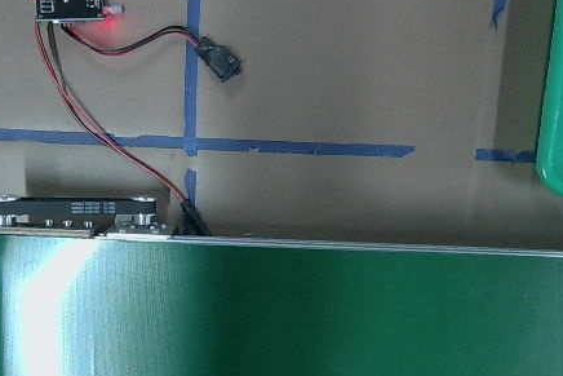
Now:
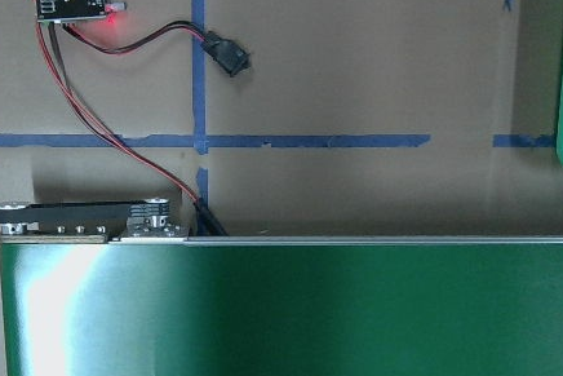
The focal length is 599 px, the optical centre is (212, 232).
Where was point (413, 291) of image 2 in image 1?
[390, 297]
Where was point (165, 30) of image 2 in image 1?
[160, 34]
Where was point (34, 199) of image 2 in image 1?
[25, 193]
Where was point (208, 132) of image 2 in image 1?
[198, 135]
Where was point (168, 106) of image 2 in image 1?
[160, 108]
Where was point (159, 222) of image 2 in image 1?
[145, 220]
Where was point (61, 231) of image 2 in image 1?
[49, 225]
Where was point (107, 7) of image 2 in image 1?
[105, 9]
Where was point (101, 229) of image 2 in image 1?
[88, 224]
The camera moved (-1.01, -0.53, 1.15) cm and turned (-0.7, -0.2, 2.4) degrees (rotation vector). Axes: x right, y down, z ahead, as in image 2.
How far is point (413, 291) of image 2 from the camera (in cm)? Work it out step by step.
Same point in image 1: (390, 297)
Lens distortion: small
Corrected for the turn = (390, 297) rotated by (0.7, 0.2, -2.4) degrees = (394, 282)
Shift in x = 394 - 413 = -19 px
Pixels from centre = 394 - 212 = 182 px
Depth = (focal length · move right - pixels from centre · move ahead) / shift = (599 · (-1.01) - 182 · 1.15) / (-19) = (-604.99 - 209.3) / (-19) = -814.29 / (-19) = 42.9 cm
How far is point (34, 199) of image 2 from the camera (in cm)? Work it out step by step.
Same point in image 1: (25, 193)
Lens distortion: small
Corrected for the turn = (25, 193) rotated by (0.7, 0.2, -2.4) degrees = (26, 194)
Shift in x = 26 - 34 = -8 px, too small to triangulate
Estimated depth ≈ 48.8 cm
